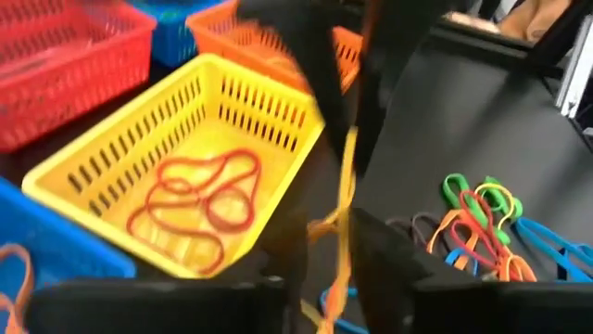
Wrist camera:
The gap between the jaw tips and the red basket @ 64,64 is about 214 mm.
The lateral and vertical move bringing the gripper in line with the blue basket @ 171,33 is 126 mm to the left and 79 mm up.
From where the picture was taken, the yellow basket @ 112,176 is about 190 mm away.
Lining my fingers up with the yellow basket @ 112,176 takes a sideways move of 130 mm to the left.
